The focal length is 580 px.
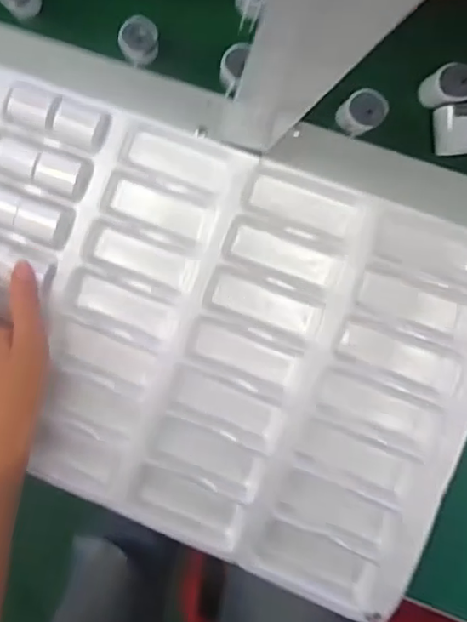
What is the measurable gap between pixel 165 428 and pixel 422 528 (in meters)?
0.207

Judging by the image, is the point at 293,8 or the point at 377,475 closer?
the point at 377,475

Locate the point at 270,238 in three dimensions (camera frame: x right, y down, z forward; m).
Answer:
(0.028, -0.064, 0.503)

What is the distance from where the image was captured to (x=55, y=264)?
479 millimetres

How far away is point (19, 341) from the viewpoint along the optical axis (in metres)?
0.452

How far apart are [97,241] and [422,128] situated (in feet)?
0.943

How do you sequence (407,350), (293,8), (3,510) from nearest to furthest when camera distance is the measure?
(3,510), (407,350), (293,8)

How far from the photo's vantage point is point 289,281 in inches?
19.52

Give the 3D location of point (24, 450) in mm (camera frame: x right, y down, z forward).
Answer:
(-166, 108, 458)

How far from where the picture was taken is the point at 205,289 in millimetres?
487

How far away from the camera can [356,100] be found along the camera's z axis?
18.35 inches

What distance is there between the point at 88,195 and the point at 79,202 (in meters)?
0.010

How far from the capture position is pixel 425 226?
0.520 metres

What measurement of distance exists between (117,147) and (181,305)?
0.142 meters

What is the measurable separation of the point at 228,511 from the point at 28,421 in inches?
7.22

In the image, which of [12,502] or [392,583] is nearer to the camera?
[12,502]

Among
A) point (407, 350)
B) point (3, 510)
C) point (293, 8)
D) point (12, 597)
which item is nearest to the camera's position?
point (3, 510)

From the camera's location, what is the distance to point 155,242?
19.01 inches

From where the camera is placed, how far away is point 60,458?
1.634 feet

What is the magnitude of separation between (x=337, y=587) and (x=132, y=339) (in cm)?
25.6

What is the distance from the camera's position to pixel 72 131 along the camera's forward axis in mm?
452

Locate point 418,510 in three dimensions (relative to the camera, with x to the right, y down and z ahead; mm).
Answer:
(135, 147, 516)

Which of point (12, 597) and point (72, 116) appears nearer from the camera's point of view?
point (72, 116)
